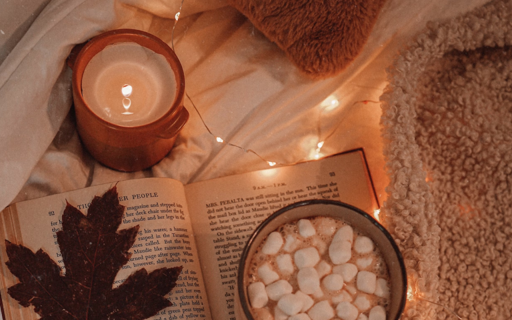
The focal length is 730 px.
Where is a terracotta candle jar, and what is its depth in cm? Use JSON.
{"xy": [127, 98], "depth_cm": 50.7}
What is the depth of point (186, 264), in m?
0.508
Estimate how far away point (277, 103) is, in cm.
55.1
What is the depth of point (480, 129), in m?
0.545
